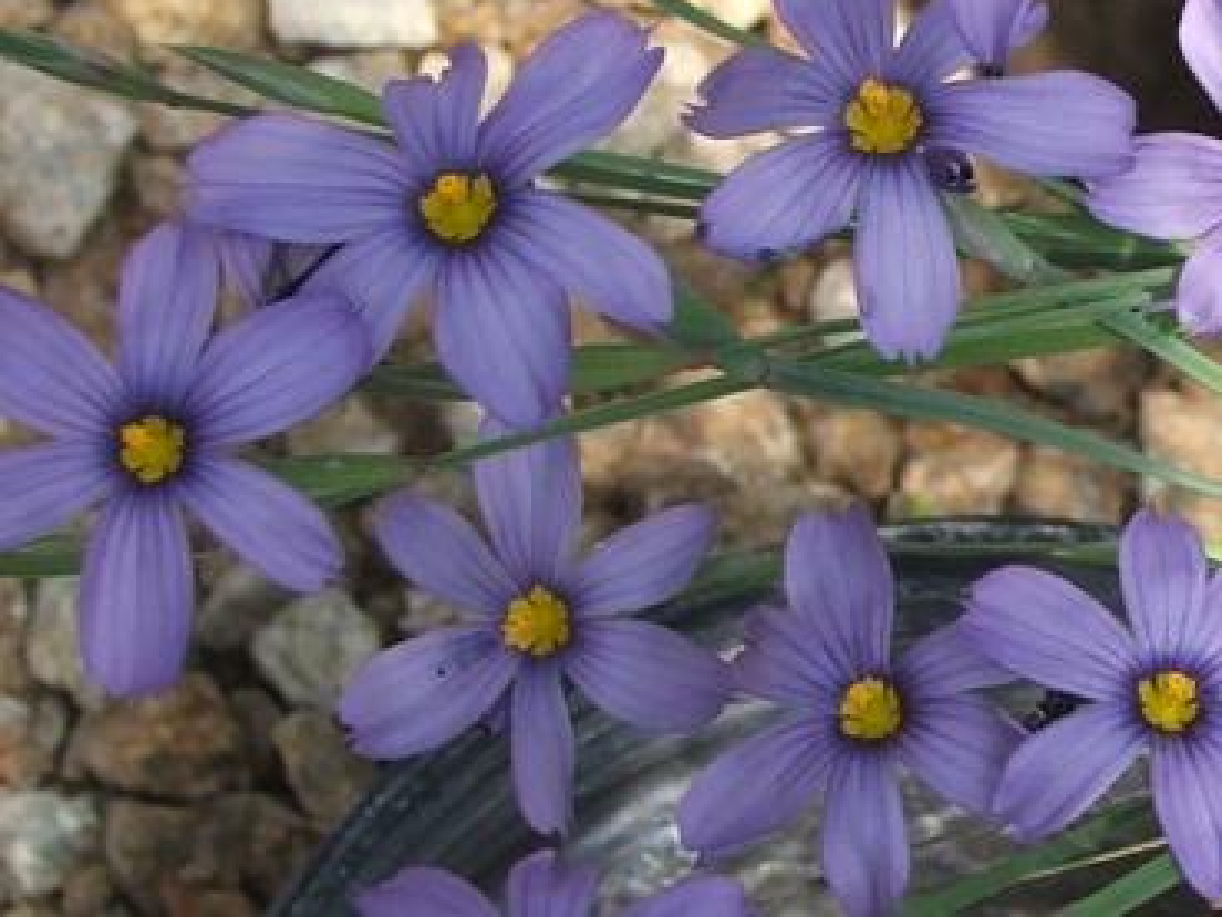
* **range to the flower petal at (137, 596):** 21 cm
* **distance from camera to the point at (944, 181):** 22 cm
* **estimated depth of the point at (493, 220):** 21 cm
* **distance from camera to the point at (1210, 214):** 22 cm
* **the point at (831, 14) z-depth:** 22 cm
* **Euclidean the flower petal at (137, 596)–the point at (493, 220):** 3 cm
